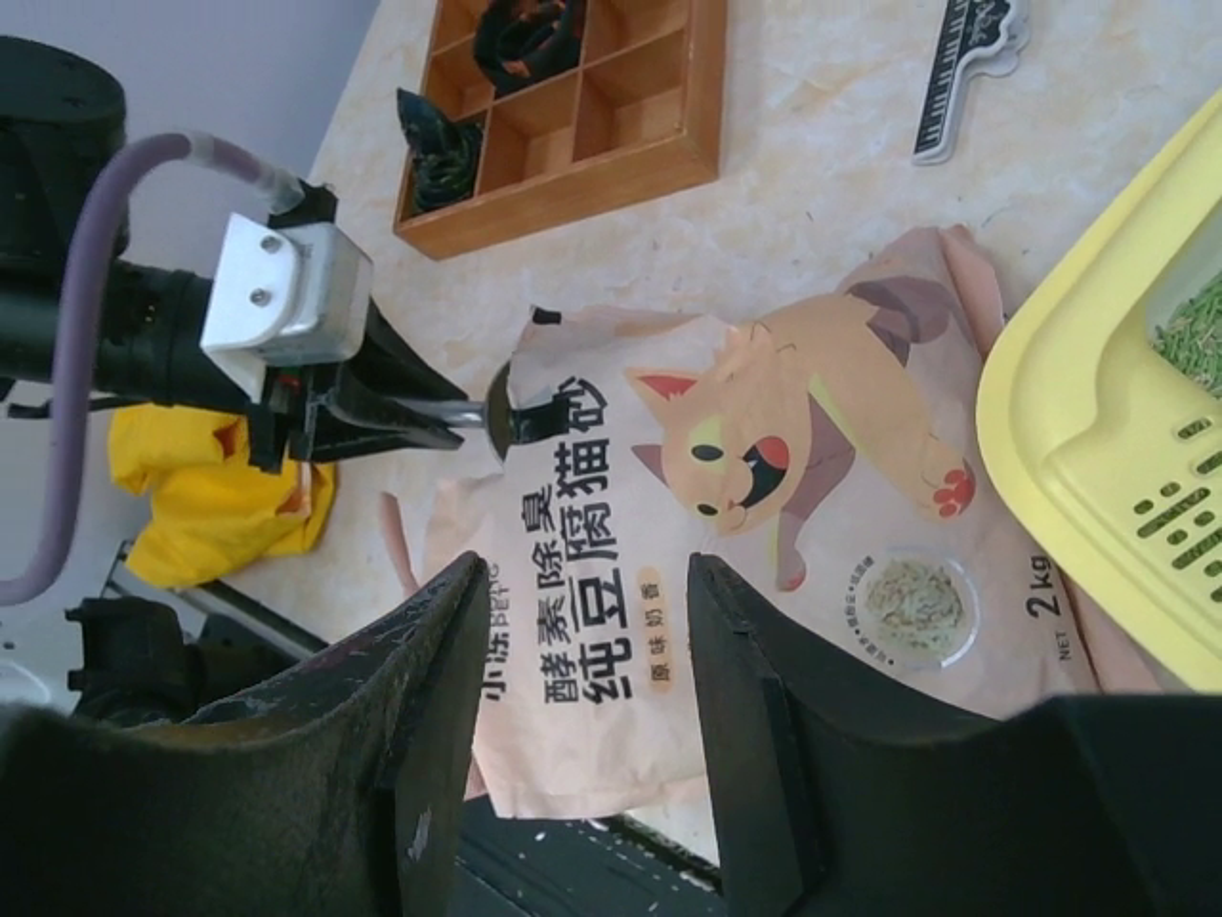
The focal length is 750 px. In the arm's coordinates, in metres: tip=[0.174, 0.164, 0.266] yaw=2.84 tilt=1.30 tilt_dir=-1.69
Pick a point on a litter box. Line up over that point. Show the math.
Litter box: pixel (1100, 440)
Where the gripper would land: (884, 678)
Offset right in the image ~ 0.100 m
Offset up in the image ~ 0.065 m
Image right, in the arm's axes = (cos(yaw), sin(yaw)) = (cos(2.84), sin(2.84)) = (-0.955, 0.297)
Image up, in the arm's axes = (-sin(yaw), cos(yaw)) = (-0.297, -0.955)
Move = offset right * image right + offset up * image up = 0.100 * (-0.955, 0.297) + 0.065 * (-0.297, -0.955) = (-0.115, -0.032) m
Target = tip + move = (0.174, 0.164) + (-0.115, -0.032) = (0.059, 0.132) m
Distance to move = sqrt((-0.115)**2 + (-0.032)**2) = 0.119 m
Lined up before moving (within 0.02 m)? 0.119 >= 0.02, so no
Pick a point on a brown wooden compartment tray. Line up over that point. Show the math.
Brown wooden compartment tray: pixel (621, 161)
Where the gripper would land: (884, 678)
Offset right in the image ~ -0.113 m
Offset up in the image ~ 0.325 m
Image right, in the arm's axes = (cos(yaw), sin(yaw)) = (cos(2.84), sin(2.84)) = (-0.955, 0.297)
Image up, in the arm's axes = (-sin(yaw), cos(yaw)) = (-0.297, -0.955)
Move = offset right * image right + offset up * image up = -0.113 * (-0.955, 0.297) + 0.325 * (-0.297, -0.955) = (0.011, -0.344) m
Target = tip + move = (0.174, 0.164) + (0.011, -0.344) = (0.185, -0.180) m
Distance to move = sqrt(0.011**2 + (-0.344)**2) = 0.344 m
Lined up before moving (within 0.02 m)? 0.344 >= 0.02, so no
